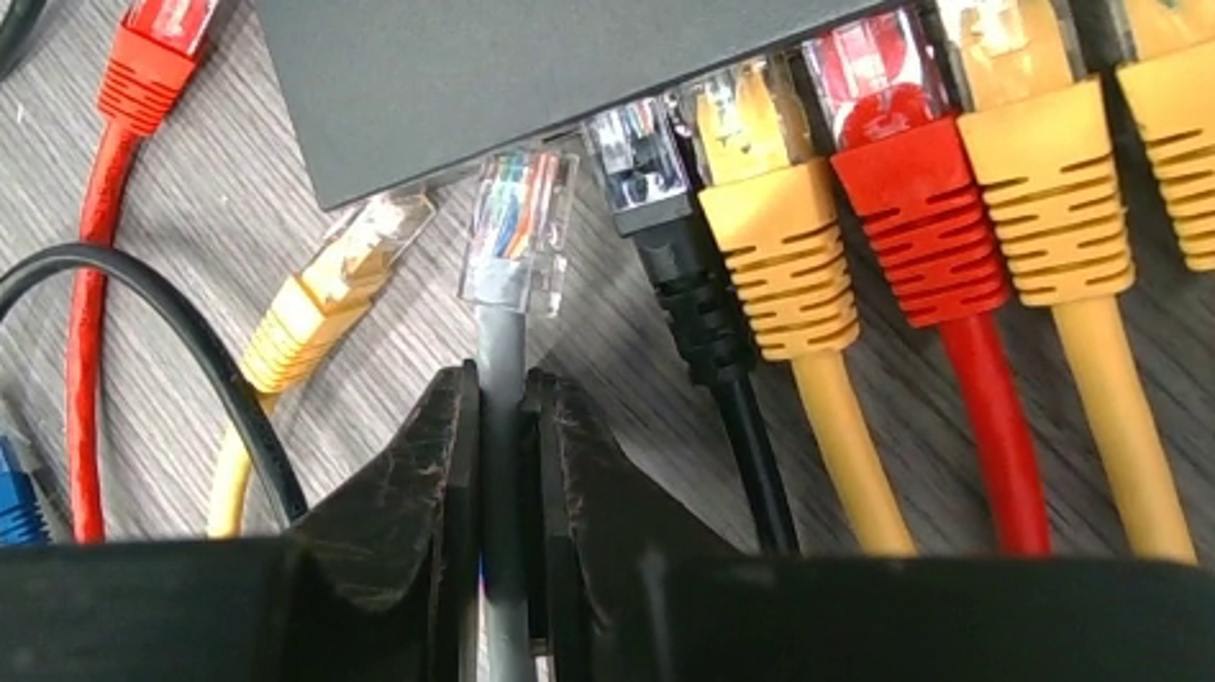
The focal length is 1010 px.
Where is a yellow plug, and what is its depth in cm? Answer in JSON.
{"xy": [767, 206], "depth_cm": 11.3}
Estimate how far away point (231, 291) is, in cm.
18.5
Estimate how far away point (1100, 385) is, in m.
0.102
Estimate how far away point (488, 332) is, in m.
0.129
